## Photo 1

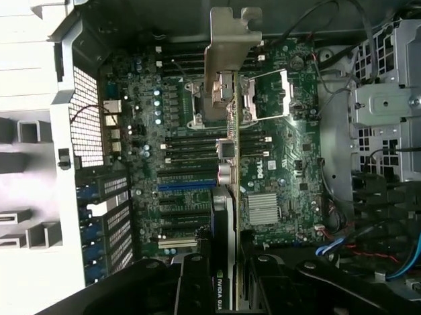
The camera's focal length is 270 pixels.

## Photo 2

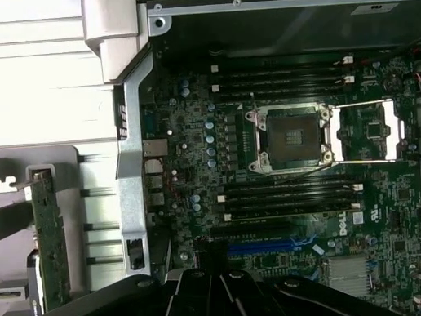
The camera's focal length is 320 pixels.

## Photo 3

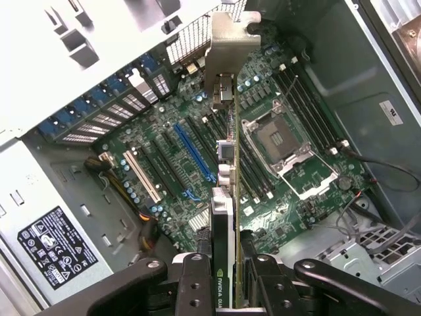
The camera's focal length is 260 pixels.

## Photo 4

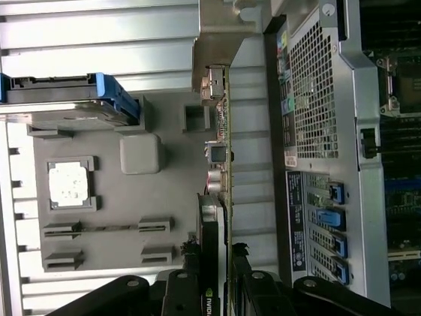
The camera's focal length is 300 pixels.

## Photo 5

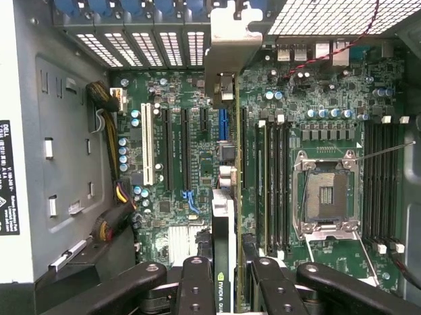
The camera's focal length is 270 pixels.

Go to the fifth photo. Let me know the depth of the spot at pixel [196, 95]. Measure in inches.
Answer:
That's 11.4 inches.
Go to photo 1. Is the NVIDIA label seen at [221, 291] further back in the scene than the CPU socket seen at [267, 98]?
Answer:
nope
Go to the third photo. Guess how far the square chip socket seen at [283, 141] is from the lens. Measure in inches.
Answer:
The square chip socket seen at [283, 141] sits about 15.3 inches away.
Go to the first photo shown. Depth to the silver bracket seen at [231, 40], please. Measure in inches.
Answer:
About 4.8 inches.
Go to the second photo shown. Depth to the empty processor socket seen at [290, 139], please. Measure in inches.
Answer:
About 14.0 inches.
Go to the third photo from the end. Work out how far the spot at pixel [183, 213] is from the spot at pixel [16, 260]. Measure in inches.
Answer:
It comes to 8.1 inches.
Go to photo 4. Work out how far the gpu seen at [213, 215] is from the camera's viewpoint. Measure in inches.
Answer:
5.8 inches or so.
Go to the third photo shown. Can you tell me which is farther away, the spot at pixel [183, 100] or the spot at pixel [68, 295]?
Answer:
Looks like the spot at pixel [183, 100].
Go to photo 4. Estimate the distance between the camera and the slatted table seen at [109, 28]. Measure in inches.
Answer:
Close to 14.0 inches.
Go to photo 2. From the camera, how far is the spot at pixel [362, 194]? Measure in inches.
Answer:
About 14.3 inches.
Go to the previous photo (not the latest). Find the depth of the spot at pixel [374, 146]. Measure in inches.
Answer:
Its depth is about 7.8 inches.
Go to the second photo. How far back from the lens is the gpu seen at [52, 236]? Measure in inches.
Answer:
Looks like 12.1 inches.
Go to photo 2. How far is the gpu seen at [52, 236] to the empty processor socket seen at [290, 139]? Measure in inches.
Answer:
That's roughly 10.5 inches.
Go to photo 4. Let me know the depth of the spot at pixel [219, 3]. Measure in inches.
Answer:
The spot at pixel [219, 3] sits about 4.9 inches away.
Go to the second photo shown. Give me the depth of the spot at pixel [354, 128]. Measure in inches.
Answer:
Roughly 14.3 inches.
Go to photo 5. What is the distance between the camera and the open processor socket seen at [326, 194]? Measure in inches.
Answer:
Its depth is about 11.8 inches.
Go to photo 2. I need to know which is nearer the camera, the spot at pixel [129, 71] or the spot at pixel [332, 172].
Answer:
Pretty sure it's the spot at pixel [129, 71].
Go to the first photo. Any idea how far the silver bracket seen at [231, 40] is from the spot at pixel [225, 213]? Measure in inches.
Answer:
I'd say 3.4 inches.
